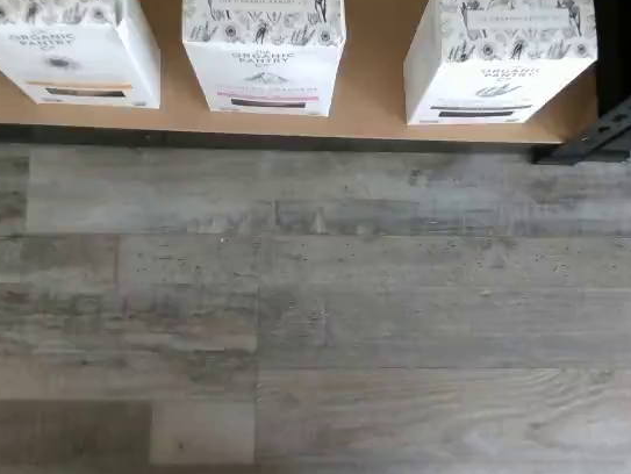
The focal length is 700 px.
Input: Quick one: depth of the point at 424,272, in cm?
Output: 76.2 centimeters.
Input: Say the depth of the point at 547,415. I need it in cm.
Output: 74.6 centimeters.
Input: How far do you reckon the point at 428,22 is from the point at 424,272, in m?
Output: 0.287 meters.
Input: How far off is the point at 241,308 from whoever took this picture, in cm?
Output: 74.8 centimeters.
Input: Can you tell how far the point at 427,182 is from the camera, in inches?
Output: 30.6 inches.
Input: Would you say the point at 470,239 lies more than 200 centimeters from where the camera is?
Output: Nope.
